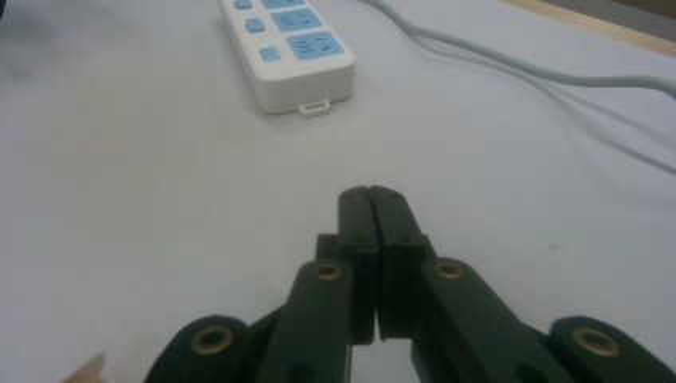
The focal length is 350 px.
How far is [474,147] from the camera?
227 mm

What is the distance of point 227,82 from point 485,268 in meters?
0.22

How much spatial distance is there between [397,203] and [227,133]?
16.0 cm

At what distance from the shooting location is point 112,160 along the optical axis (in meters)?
0.21

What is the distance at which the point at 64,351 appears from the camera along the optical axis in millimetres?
141

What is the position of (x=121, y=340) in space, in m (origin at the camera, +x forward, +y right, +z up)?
(0.145, -0.090, -0.062)

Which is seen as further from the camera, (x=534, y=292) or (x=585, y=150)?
(x=585, y=150)

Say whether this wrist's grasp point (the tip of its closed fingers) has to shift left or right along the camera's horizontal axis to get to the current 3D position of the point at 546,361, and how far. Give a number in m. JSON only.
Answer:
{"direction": "right", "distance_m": 0.021}

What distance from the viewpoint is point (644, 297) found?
0.543 ft

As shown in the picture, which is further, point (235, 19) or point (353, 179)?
point (235, 19)

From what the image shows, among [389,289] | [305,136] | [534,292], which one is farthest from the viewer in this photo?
[305,136]

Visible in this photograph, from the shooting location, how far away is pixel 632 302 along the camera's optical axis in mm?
164

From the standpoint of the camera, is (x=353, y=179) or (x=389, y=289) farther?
(x=353, y=179)

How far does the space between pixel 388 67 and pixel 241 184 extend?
16.1 centimetres

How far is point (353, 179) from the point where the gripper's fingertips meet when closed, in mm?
95

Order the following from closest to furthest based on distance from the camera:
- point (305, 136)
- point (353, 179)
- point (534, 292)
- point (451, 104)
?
point (534, 292)
point (353, 179)
point (305, 136)
point (451, 104)

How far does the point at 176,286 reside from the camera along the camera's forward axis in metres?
0.16

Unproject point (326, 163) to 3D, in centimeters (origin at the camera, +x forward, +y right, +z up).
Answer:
(21.3, -0.6, 1.8)

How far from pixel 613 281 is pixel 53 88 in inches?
14.75

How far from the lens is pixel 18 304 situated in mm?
153

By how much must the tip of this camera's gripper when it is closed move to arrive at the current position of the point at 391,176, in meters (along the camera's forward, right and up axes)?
(0.096, 0.024, 0.018)

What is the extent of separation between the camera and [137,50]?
0.946 feet

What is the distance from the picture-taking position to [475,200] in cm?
19.9

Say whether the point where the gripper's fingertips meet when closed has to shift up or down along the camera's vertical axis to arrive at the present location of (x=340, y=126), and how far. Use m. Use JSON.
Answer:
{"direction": "up", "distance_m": 0.053}

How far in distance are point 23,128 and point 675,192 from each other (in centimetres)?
41.1

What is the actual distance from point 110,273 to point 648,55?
0.45 metres

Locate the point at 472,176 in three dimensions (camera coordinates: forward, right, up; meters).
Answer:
(0.211, 0.083, 0.010)
